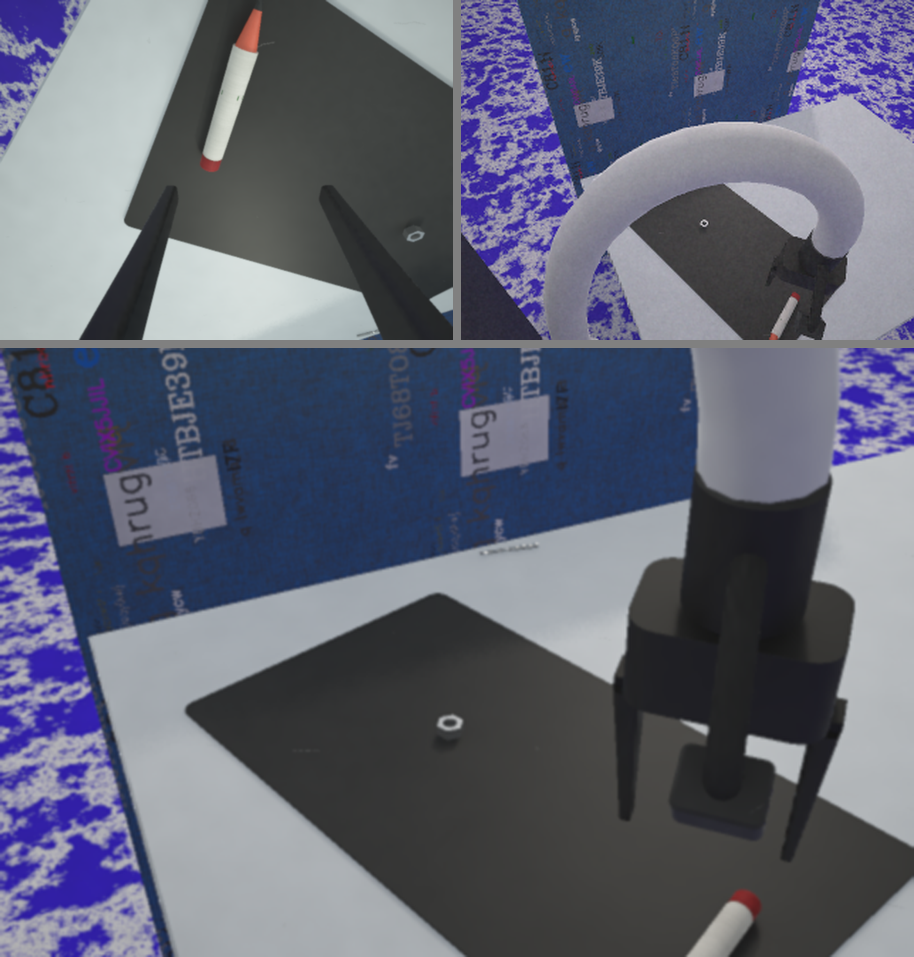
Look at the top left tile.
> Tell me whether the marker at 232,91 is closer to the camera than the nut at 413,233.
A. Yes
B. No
A. Yes
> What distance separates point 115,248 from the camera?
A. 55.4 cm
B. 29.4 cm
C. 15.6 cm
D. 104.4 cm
B. 29.4 cm
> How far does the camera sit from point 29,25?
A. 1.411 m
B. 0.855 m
B. 0.855 m
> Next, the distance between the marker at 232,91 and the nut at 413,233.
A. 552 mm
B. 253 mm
B. 253 mm
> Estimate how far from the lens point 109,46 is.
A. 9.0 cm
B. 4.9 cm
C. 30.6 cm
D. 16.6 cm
D. 16.6 cm
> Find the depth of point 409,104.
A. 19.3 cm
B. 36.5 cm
A. 19.3 cm
